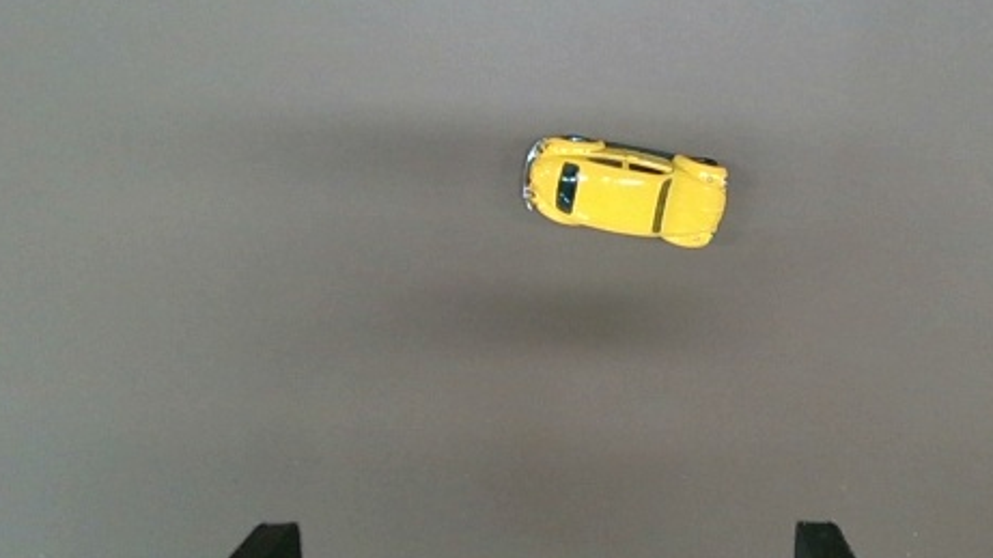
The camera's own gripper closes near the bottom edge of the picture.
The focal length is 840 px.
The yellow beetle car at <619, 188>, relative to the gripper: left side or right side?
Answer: right
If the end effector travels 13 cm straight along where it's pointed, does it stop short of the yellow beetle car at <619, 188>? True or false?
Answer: true
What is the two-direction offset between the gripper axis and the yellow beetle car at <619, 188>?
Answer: right: 1.8 cm; up: 5.7 cm
